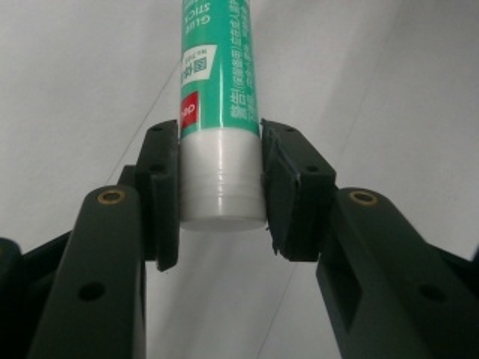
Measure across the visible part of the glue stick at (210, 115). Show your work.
Actual size ≈ 2.1 cm
Edges: (180, 115), (256, 115)
Size in the image = 256 − 180 = 76 px
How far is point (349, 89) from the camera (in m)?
0.164
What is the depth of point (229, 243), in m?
0.144
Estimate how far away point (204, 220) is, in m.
0.079
